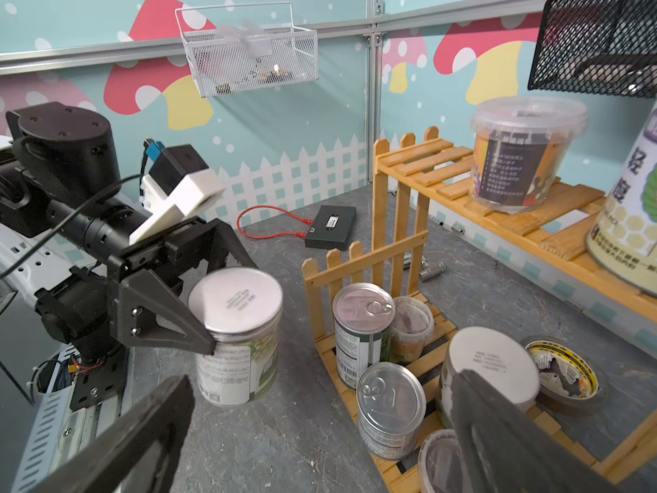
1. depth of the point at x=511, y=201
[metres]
It's roughly 0.217 metres from the lens.
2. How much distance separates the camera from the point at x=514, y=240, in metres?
Estimated at 0.209 metres.
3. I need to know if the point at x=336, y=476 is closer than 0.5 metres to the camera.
yes
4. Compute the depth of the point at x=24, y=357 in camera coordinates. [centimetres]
47.6 centimetres, roughly.
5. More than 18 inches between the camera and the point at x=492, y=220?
no
